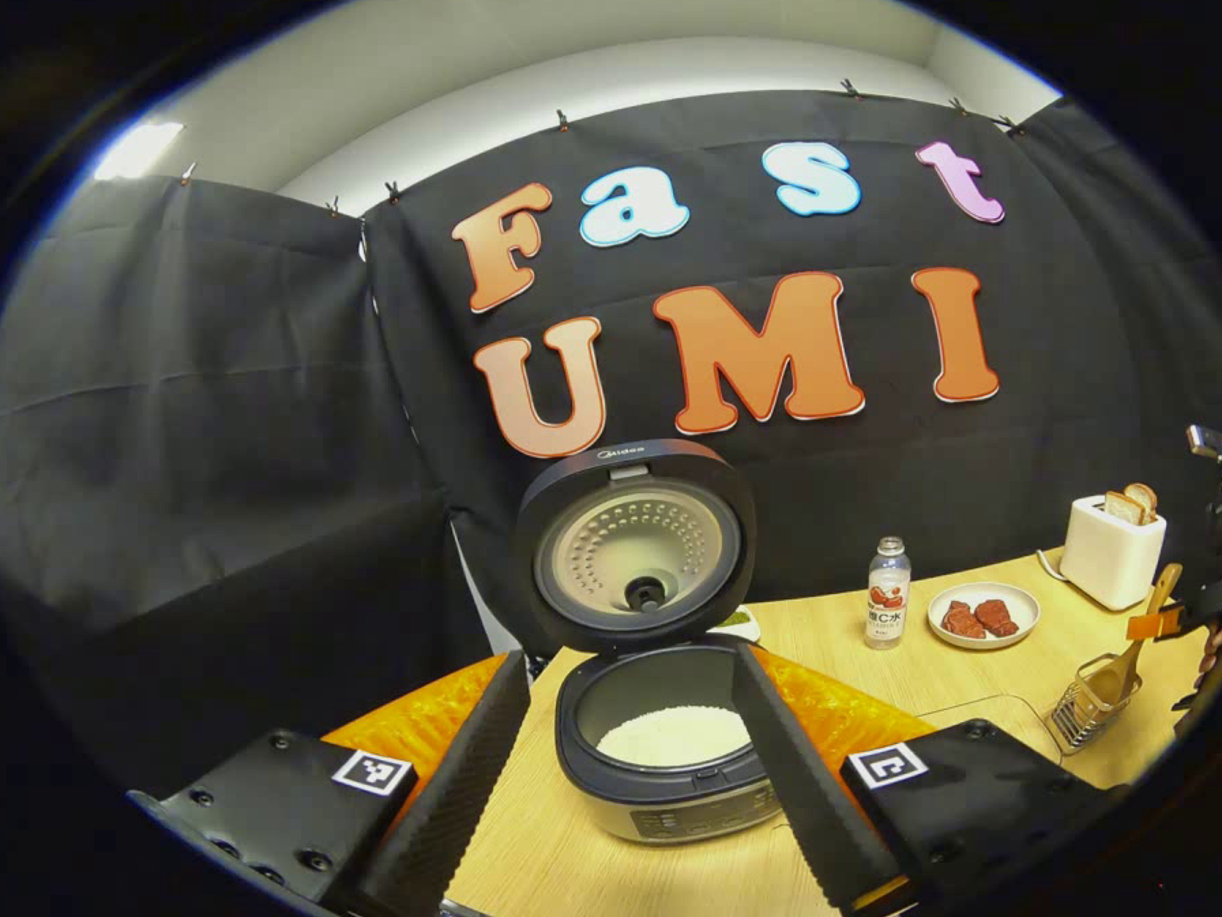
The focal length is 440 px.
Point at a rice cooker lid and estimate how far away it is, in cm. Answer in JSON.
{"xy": [638, 508], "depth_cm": 39.3}
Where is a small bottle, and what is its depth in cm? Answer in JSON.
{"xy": [886, 583], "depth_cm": 54.0}
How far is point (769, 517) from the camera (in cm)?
83.4
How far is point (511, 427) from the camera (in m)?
0.984
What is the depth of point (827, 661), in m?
0.578
